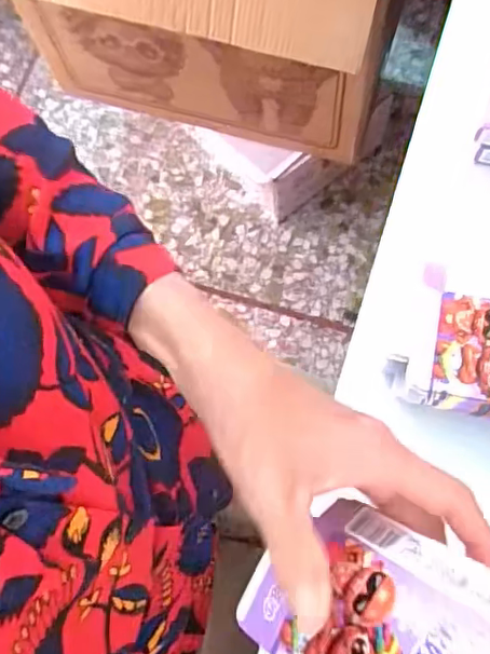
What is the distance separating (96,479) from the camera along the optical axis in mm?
281

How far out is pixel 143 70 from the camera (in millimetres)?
956

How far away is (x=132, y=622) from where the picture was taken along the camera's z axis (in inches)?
12.28

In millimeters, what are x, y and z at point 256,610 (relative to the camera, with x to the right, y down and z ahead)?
(5, 136, 278)

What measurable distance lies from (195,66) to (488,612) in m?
0.859

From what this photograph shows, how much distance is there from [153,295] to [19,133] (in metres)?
0.111

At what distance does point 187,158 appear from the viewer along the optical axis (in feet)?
3.918

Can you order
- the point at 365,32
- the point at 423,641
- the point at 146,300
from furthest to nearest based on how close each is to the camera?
1. the point at 365,32
2. the point at 146,300
3. the point at 423,641

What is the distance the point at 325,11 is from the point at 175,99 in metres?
0.401

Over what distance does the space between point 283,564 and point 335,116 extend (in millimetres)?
819

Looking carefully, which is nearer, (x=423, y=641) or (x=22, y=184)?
(x=423, y=641)

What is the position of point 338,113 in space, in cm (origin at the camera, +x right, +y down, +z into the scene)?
(13.9, -31.0, 92.1)

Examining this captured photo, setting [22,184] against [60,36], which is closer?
[22,184]

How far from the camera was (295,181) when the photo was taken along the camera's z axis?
3.646 feet

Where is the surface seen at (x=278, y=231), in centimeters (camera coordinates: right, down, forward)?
(6.4, -17.3, 114.0)

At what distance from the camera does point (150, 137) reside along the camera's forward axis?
3.929 feet

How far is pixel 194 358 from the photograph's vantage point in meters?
0.262

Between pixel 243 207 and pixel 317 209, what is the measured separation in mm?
140

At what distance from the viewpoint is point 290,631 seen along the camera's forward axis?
25.9 cm

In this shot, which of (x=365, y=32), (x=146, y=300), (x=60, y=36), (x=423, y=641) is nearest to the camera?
(x=423, y=641)

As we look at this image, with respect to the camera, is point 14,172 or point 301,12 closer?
point 14,172

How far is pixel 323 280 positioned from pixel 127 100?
43.9 centimetres

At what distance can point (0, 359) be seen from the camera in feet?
0.747
